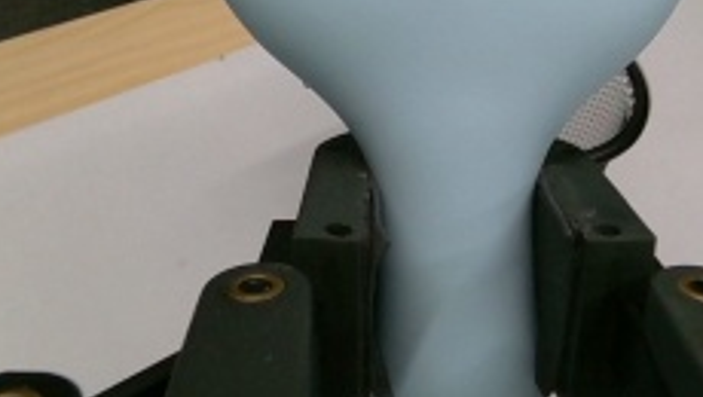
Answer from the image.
**Question:** checking depth order, the spot at pixel column 239, row 206 or the spot at pixel column 603, row 151 nearer the camera?
**Answer:** spot at pixel column 603, row 151

**Question:** Depth check: which is nearer the camera, the spot at pixel column 689, row 114 or the spot at pixel column 29, row 22?
**Answer:** spot at pixel column 689, row 114

**Question:** how far away is the spot at pixel column 105, row 282 from the camera in this shot
Give it in cm. Digits only.
**Answer:** 27.6

